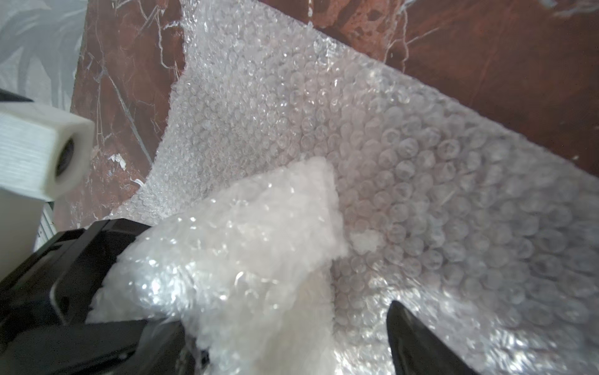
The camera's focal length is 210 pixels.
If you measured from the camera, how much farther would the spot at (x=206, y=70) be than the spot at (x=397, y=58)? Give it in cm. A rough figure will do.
8 centimetres.
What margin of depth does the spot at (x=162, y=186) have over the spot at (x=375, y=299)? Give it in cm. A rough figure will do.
11 centimetres.
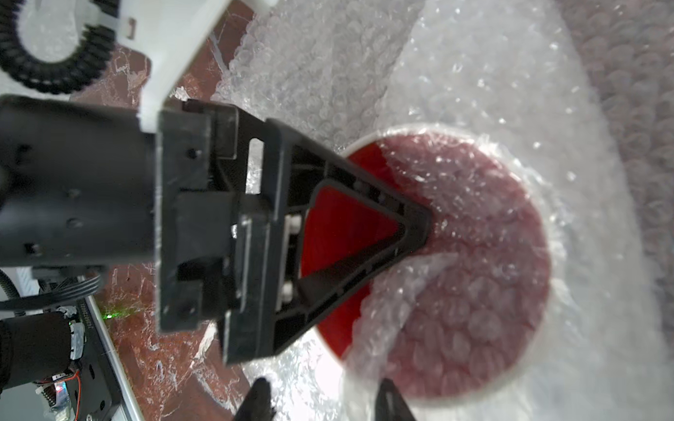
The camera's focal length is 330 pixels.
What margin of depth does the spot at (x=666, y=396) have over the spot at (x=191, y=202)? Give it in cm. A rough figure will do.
5 centimetres.
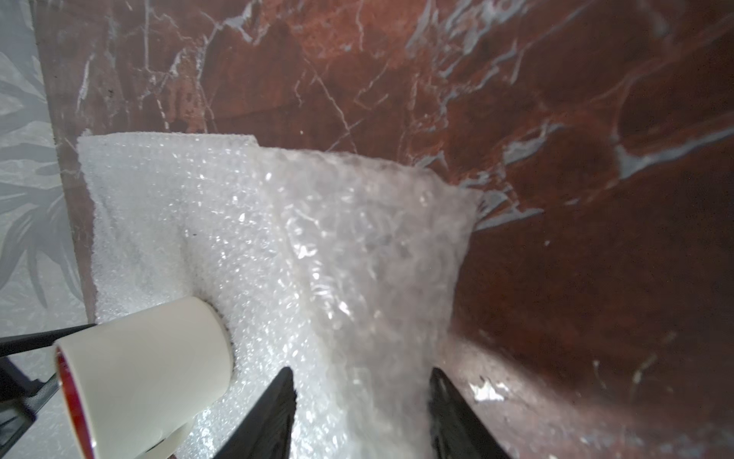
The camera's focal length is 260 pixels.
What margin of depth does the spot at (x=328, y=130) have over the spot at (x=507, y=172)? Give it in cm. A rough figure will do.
4 centimetres.
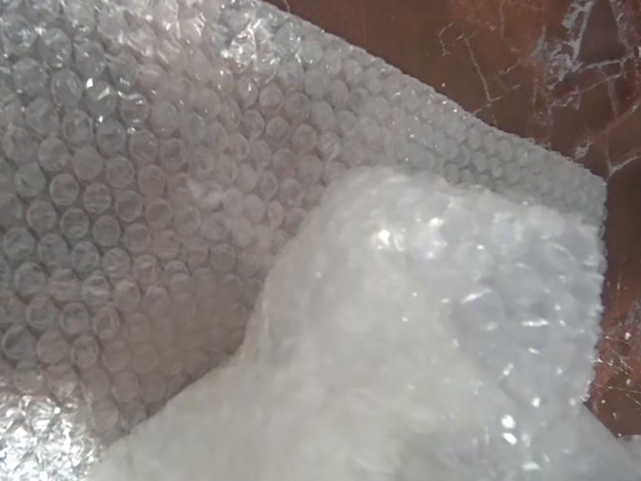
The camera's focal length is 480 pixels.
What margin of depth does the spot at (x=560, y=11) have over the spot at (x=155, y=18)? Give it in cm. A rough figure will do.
14 centimetres.
